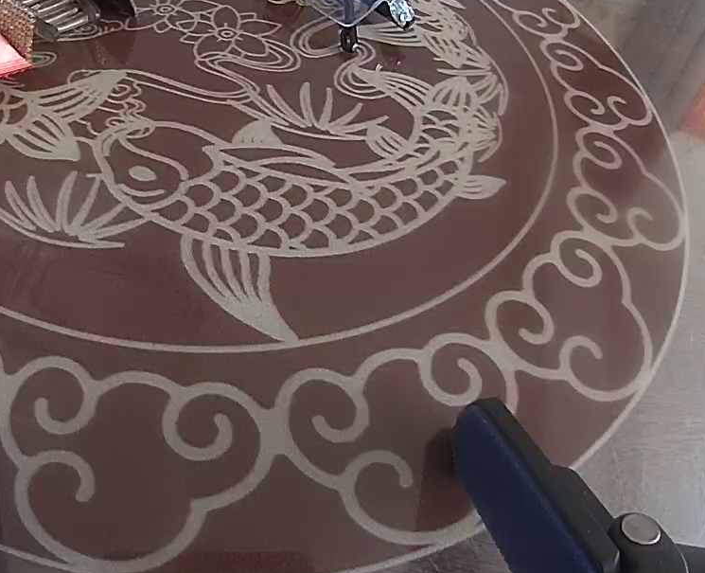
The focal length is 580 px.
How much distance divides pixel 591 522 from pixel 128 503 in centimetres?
8.3

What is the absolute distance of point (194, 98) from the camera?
16.0 cm

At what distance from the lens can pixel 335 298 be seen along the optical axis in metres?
0.14

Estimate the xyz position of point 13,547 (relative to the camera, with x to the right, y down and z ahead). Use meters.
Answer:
(-0.061, 0.053, 0.090)

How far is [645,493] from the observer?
125mm

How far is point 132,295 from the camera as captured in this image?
0.12 metres

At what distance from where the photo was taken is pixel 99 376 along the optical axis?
113mm

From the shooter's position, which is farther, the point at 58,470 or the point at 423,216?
the point at 423,216

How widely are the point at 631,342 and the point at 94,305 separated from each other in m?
0.14

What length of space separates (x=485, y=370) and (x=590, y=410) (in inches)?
1.20

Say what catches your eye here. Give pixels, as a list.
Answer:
- glass tabletop (223, 190)

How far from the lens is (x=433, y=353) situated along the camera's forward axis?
0.436 ft

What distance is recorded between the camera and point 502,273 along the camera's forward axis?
0.489 ft

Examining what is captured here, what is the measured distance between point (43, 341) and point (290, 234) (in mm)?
64

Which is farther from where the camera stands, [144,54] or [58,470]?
[144,54]

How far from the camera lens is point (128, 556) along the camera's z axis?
96 mm

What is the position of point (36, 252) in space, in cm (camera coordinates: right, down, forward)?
(-7.5, -0.7, 12.3)

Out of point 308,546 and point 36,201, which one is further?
point 36,201
